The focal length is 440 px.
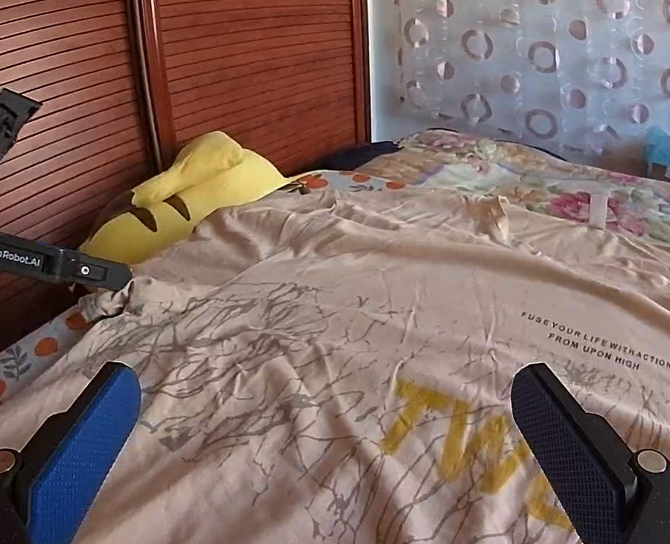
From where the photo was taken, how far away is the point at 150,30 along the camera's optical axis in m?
0.629

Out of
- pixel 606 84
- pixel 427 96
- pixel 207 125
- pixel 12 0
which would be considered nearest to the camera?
pixel 12 0

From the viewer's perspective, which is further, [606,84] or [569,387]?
[606,84]

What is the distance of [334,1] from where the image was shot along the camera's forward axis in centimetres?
99.5

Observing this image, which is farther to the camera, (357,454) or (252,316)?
(252,316)

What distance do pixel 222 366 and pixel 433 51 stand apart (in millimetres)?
2014

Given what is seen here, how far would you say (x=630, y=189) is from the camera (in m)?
1.010

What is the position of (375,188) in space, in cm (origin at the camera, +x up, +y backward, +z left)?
(8.4, -44.1, -4.1)

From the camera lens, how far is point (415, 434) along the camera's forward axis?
198 mm

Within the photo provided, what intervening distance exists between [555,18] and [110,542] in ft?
6.651

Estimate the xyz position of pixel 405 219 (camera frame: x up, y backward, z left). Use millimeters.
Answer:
(44, -373, -60)

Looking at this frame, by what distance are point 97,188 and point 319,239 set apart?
1.808 ft

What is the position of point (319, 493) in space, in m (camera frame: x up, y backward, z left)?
(-0.095, -0.173, 0.006)

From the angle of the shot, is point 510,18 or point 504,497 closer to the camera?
point 504,497

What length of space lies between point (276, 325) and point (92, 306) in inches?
5.46

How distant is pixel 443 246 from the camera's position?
0.326m

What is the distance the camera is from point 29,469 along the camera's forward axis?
63 millimetres

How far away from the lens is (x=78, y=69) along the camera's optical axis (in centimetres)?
58.6

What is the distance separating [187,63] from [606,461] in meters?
0.841

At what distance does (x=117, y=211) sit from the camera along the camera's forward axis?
1.918 ft

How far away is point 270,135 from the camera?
0.970 m

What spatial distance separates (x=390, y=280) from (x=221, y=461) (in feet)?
0.545

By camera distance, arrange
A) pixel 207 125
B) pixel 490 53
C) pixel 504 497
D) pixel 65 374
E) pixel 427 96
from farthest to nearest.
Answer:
pixel 427 96 → pixel 490 53 → pixel 207 125 → pixel 65 374 → pixel 504 497
